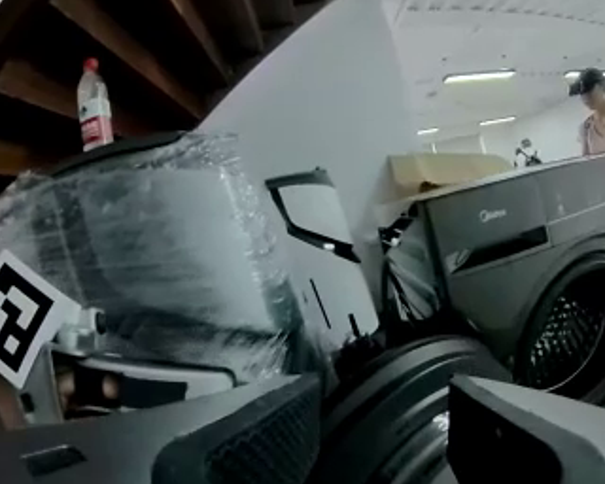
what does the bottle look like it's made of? Clear plastic
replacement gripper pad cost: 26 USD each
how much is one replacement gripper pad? A replacement gripper pad costs 26 USD.
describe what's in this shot A wrist camera view past dark gripper jaws shows a grey Midea front-load washer on the right, a bulky item wrapped in clear film with a bottle on top on the left, and a person in the background.
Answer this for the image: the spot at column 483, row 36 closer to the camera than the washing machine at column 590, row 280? No.
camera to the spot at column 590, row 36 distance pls 2.11 m.
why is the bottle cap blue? It isn't, the cap is red.
